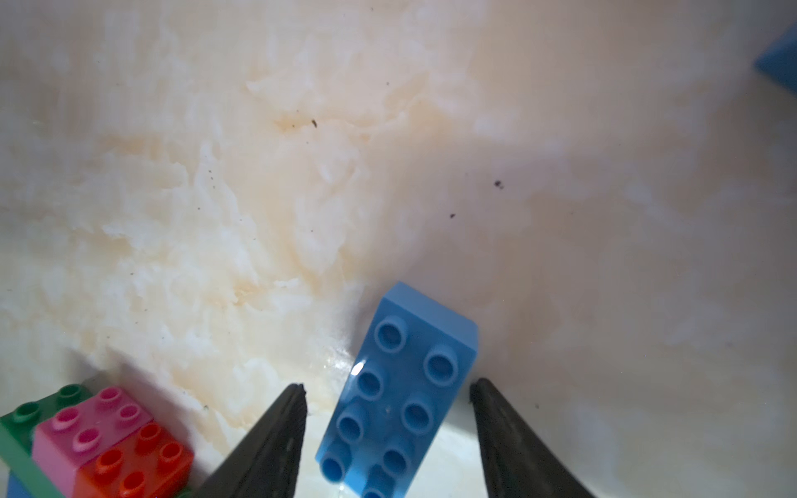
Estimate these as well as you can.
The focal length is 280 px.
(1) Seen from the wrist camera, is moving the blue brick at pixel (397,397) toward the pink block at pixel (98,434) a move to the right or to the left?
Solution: Left
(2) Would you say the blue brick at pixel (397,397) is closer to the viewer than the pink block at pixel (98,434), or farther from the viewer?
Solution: Closer
